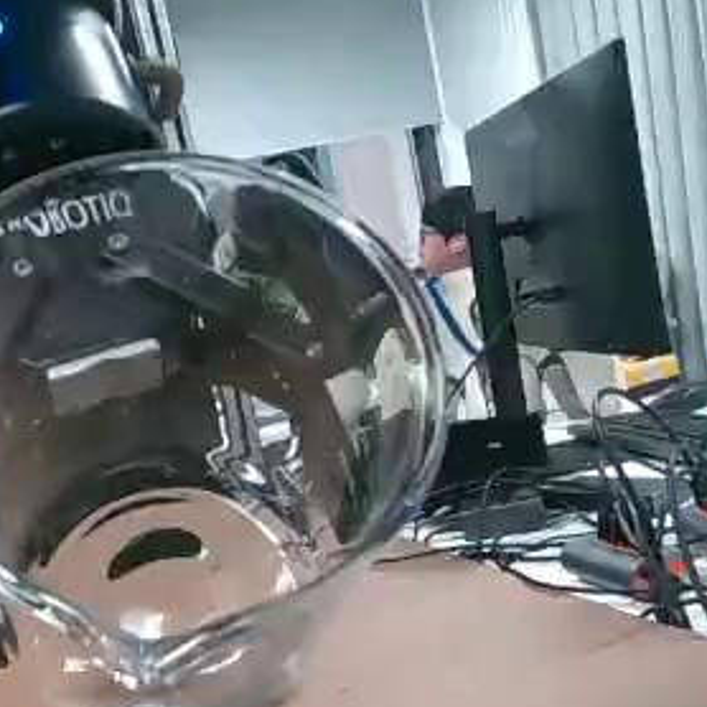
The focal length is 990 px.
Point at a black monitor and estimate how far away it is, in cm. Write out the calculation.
Position in the image: (558, 176)
Edge pixels: (543, 84), (586, 350)
Apparent span = √((586 - 543)² + (350 - 84)²) = 269 px
Physical span ≈ 31.5 cm
Depth = focal length · physical span / apparent span = 990 · 31.5 / 269 = 115.9 cm
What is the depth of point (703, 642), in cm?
63.8
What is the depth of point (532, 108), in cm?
118.7
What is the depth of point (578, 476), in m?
1.07
